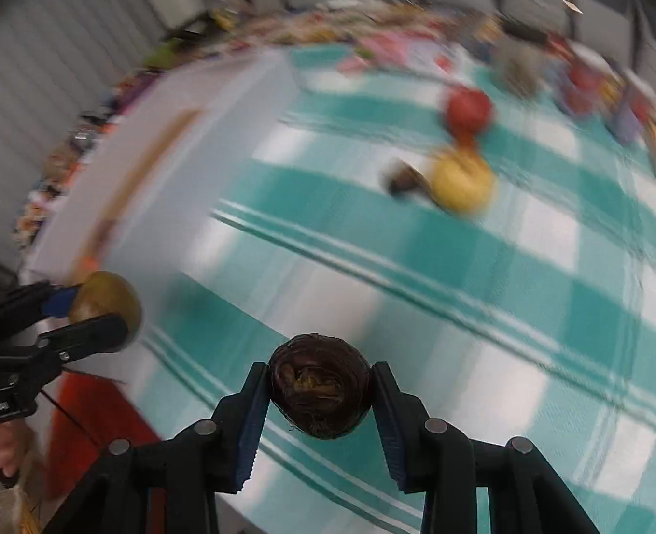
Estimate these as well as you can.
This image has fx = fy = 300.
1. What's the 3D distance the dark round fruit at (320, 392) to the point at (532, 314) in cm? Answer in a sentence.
The distance from the dark round fruit at (320, 392) to the point at (532, 314) is 21.4 cm.
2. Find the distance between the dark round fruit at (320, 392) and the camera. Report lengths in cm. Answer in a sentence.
The camera is separated from the dark round fruit at (320, 392) by 10.3 cm.
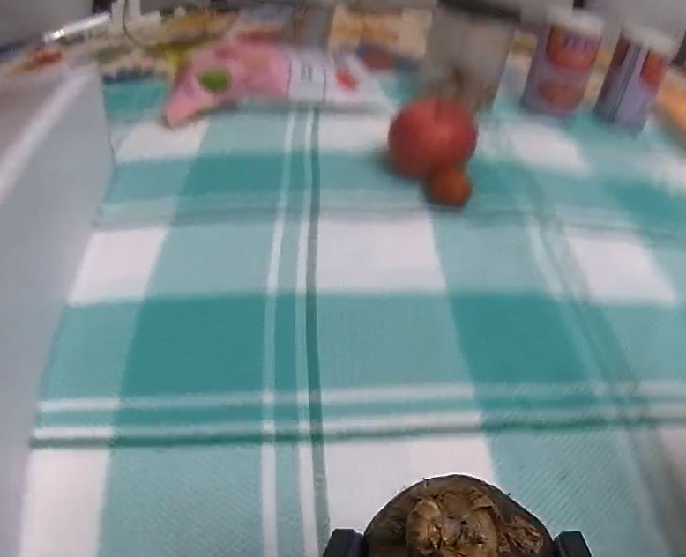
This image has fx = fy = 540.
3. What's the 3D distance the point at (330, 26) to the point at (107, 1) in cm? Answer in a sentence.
The distance from the point at (330, 26) to the point at (107, 1) is 58.8 cm.
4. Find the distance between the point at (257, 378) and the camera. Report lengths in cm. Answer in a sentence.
The camera is separated from the point at (257, 378) by 26.6 cm.
